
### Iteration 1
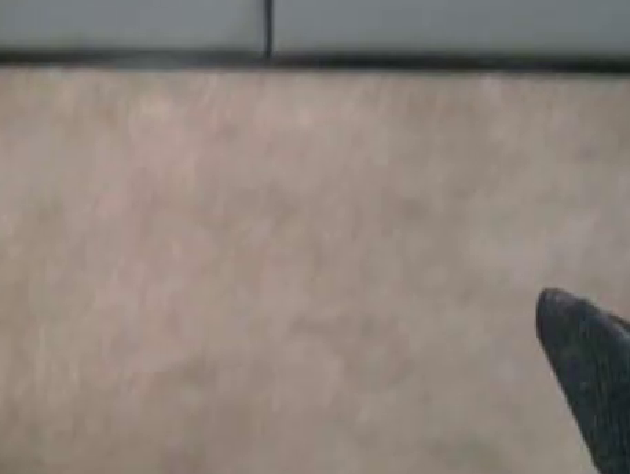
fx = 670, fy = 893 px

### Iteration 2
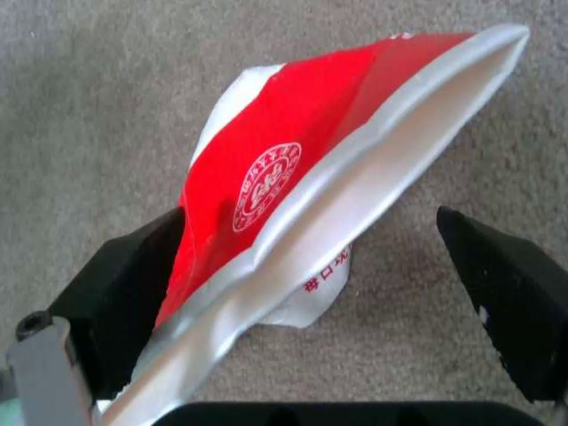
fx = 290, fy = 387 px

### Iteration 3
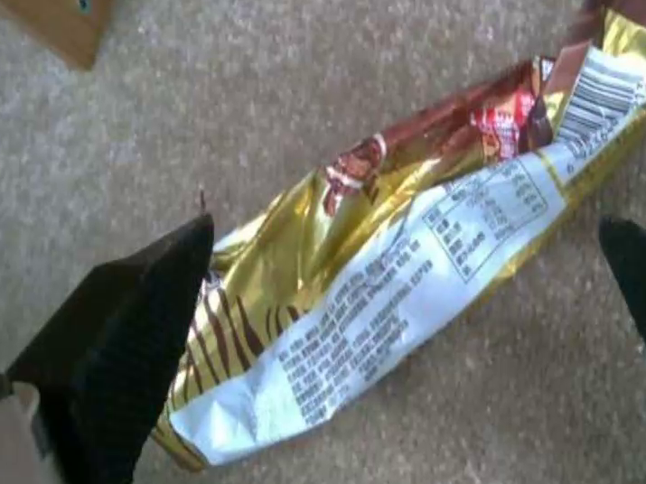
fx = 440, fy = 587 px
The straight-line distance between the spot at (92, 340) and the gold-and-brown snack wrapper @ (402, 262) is 9.4cm.
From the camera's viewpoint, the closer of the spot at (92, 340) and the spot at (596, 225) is the spot at (92, 340).
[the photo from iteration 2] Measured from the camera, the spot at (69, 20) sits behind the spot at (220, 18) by 4.0cm.
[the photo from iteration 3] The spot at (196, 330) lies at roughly 14.2cm from the camera.
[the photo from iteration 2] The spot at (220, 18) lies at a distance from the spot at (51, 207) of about 16.7cm.
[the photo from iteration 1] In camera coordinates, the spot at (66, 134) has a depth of 62.3cm.
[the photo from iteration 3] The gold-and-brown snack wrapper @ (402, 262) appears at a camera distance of 14.5cm.
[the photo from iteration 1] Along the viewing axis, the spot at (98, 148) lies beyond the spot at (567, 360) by 48.8cm.
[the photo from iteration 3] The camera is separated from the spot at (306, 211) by 14.9cm.
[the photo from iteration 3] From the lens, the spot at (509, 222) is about 13.7cm away.
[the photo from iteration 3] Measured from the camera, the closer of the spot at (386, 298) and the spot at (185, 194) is the spot at (386, 298).
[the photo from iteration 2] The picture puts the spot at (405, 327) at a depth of 14.3cm.
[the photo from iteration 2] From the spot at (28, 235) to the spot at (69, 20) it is 13.4cm.
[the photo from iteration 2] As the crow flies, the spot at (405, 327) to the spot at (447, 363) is 2.2cm.
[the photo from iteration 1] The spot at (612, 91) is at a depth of 67.0cm.
